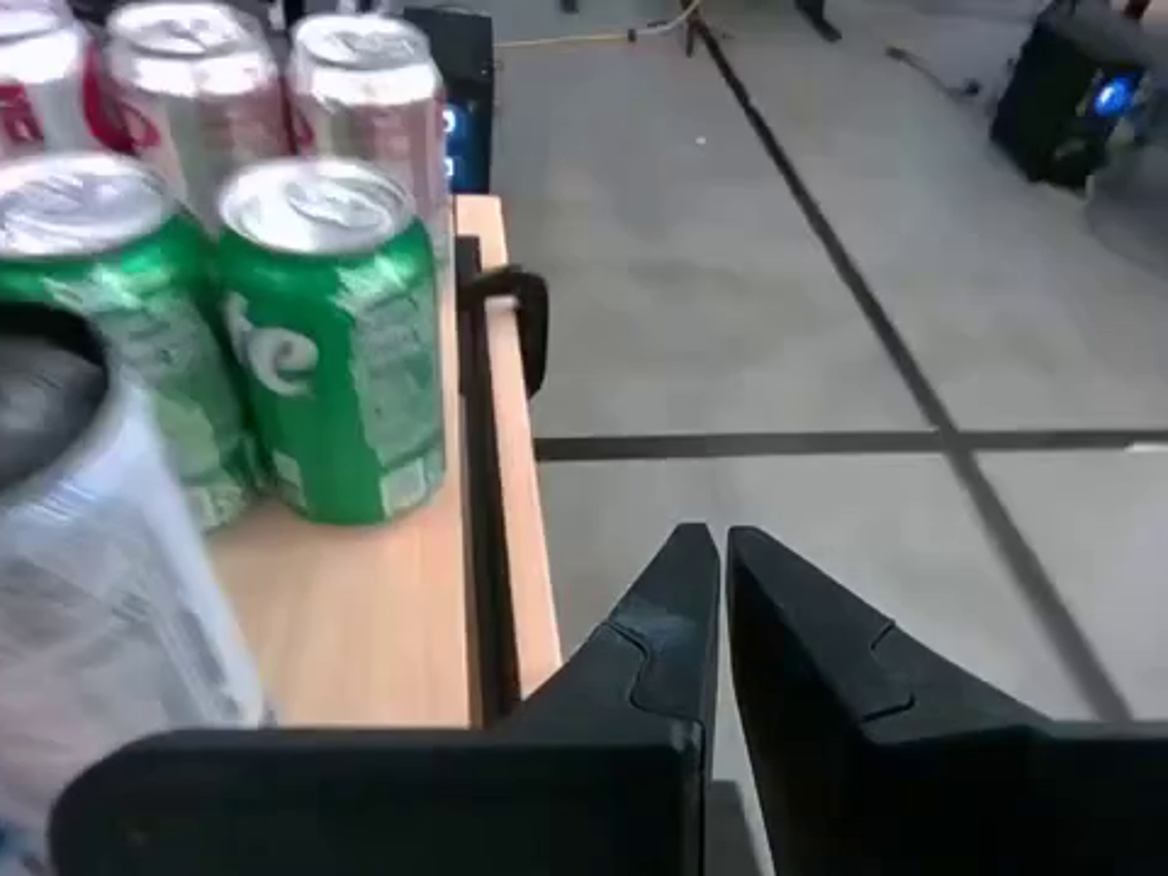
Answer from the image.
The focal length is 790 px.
If the items were listed from top to bottom as they appear in the image, would the green can at (322, 242) come before the placed can at (366, 88)? Answer: No
If you pull the placed can at (366, 88) toward the centre of the photo, on which side of it are you, left or right? Answer: Right
